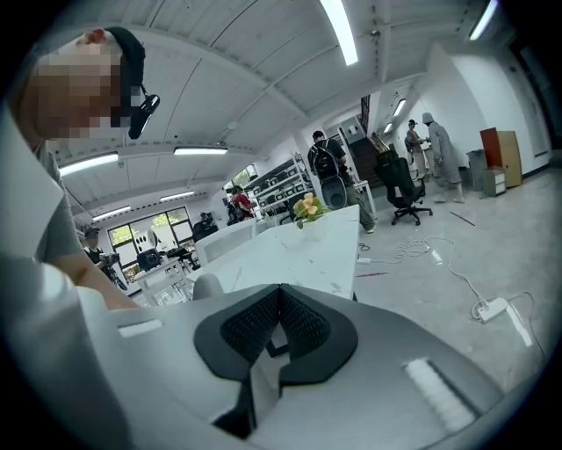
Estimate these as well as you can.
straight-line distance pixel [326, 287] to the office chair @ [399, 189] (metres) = 2.1
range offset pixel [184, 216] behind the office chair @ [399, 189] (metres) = 3.2
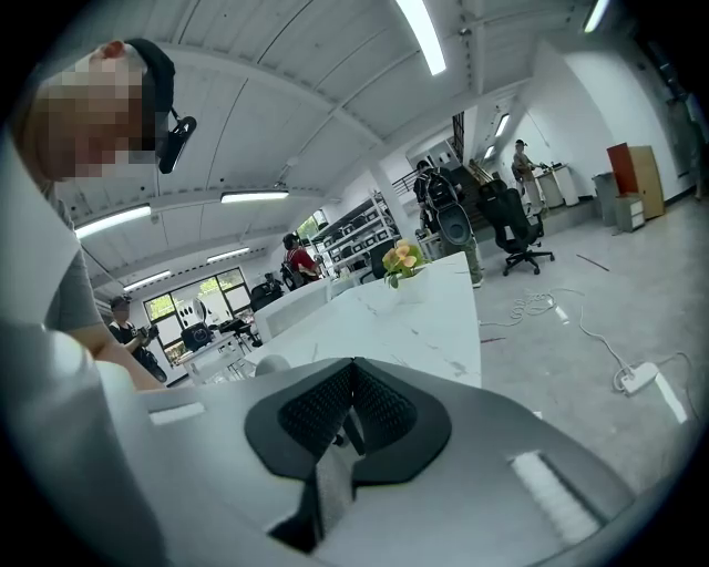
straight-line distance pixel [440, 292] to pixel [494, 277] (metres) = 2.2
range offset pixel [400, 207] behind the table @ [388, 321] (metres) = 2.8
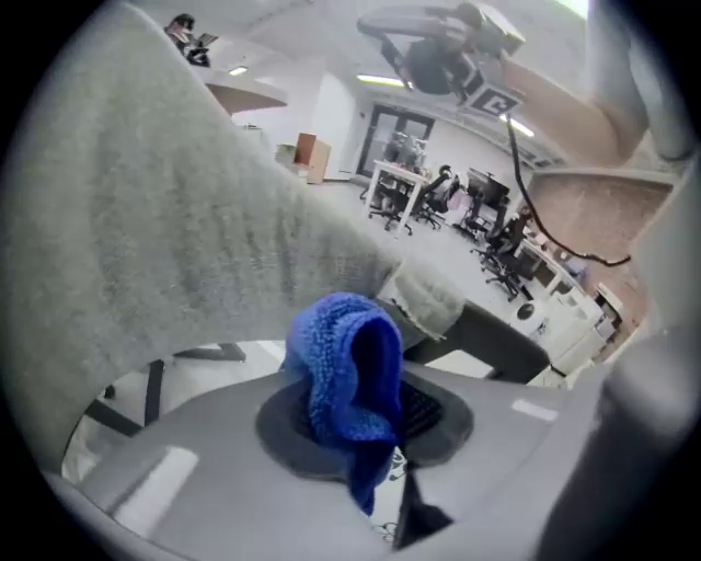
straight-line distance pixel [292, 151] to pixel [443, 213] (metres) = 3.3
